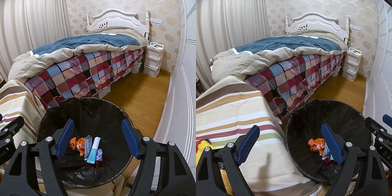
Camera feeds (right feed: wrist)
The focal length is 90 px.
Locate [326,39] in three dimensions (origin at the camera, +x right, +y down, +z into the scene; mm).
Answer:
(504, -888, 1140)

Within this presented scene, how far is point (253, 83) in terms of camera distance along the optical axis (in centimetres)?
36.0

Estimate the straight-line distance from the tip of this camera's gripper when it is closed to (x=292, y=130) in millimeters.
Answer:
147

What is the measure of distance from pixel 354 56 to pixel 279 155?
1678mm

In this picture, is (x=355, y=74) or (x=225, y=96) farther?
(x=355, y=74)

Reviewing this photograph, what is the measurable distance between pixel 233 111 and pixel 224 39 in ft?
6.185

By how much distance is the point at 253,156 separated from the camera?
118 mm

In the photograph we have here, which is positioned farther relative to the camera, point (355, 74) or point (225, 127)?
point (355, 74)

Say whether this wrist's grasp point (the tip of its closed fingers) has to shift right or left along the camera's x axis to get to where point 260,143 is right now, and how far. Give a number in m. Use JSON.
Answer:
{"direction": "left", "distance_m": 0.052}

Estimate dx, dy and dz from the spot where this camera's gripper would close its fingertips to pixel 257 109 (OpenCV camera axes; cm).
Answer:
(-7.6, -1.4, 7.0)

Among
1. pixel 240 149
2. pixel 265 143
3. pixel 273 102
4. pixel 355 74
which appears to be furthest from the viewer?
pixel 355 74

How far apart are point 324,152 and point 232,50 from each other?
1136 mm

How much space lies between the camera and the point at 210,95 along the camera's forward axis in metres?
0.210

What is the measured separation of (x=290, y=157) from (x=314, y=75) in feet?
2.351

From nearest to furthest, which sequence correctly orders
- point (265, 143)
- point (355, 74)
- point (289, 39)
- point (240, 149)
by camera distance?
point (240, 149) → point (265, 143) → point (289, 39) → point (355, 74)

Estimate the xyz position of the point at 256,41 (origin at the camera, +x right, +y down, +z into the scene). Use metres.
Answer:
(-0.652, -1.012, 1.332)

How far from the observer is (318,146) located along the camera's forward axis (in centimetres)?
28.0

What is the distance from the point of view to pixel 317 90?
1269 millimetres

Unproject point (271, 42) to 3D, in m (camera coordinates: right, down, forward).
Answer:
(-0.273, -0.718, 1.005)

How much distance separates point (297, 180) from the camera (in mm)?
95

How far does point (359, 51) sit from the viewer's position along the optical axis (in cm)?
125.5

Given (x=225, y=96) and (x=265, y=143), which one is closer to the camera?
(x=265, y=143)

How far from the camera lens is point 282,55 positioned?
43.2cm

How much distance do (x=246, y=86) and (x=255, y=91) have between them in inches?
1.43

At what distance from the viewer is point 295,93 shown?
0.609m

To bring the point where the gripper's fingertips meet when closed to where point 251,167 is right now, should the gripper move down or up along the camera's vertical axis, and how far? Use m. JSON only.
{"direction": "down", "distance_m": 0.068}

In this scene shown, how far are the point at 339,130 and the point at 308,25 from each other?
2174mm
